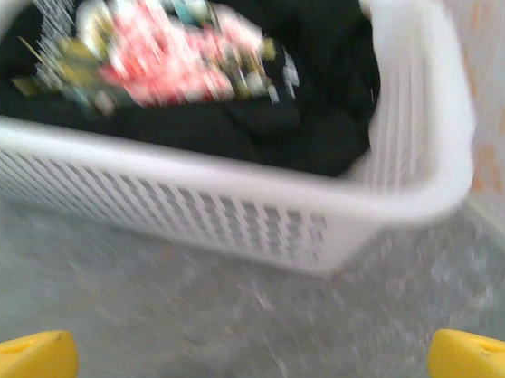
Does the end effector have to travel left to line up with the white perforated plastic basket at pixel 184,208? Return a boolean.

true

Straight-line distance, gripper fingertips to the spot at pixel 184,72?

The spot at pixel 184,72 is 23.8 centimeters away.

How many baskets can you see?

There is one basket.

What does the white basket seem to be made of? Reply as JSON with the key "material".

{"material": "plastic"}

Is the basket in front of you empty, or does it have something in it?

It has something in it: dark fabric with a colourful patterned area.

